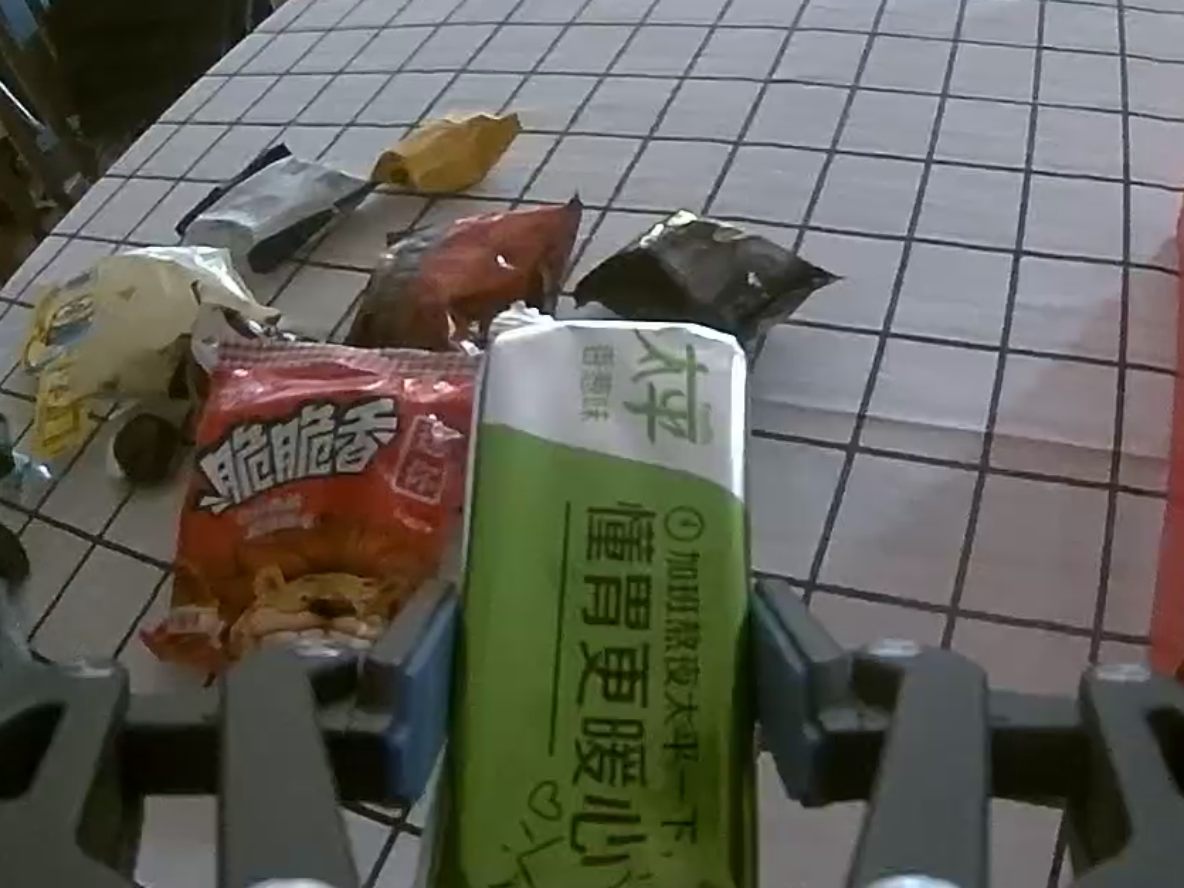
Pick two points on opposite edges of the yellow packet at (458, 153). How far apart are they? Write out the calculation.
True span ≈ 5.2 cm
Endpoints: (379, 159), (505, 150)
Apparent span = √((505 − 379)² + (159 − 150)²) = 126 px
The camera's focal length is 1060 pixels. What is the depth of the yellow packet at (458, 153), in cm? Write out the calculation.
Depth = focal length × true span / apparent span = 1060 × 5.2 / 126 = 43.7 cm
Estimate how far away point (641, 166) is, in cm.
42.3
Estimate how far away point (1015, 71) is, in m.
0.42
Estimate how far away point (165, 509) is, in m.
0.34
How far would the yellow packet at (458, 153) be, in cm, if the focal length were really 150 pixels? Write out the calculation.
Depth = focal length × true span / apparent span = 150 × 5.2 / 126 = 6.2 cm
